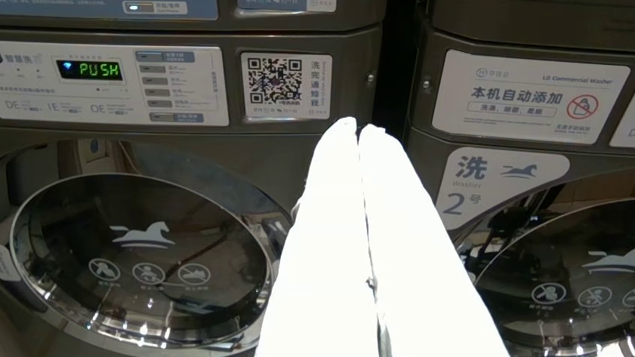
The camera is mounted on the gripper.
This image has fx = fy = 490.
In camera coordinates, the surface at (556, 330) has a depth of 34.4 inches.
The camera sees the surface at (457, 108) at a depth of 22.8 inches.
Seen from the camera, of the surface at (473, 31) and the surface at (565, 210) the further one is the surface at (565, 210).
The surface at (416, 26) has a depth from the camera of 22.1 inches.
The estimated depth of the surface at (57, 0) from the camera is 19.3 inches.
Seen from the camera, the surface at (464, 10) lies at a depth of 19.9 inches.
